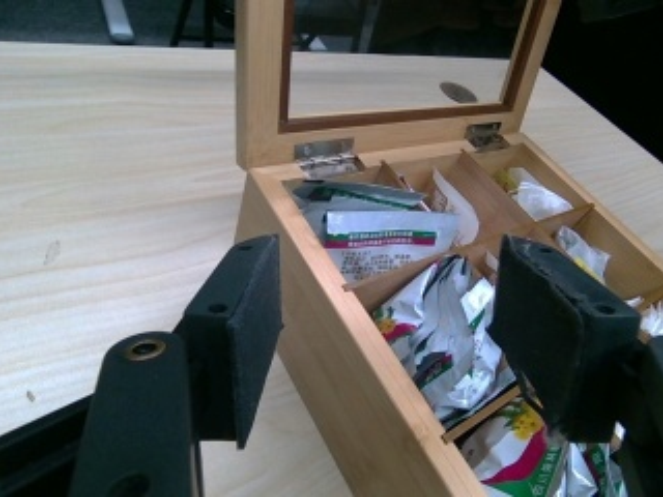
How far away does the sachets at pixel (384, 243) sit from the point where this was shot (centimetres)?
21.6 centimetres
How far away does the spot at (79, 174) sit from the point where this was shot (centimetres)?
28.9 centimetres
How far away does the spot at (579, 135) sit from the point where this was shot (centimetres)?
55.5 centimetres
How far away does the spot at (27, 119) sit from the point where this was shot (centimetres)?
30.9 centimetres
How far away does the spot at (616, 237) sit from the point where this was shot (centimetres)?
28.8 centimetres
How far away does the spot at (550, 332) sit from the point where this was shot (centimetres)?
7.9 centimetres
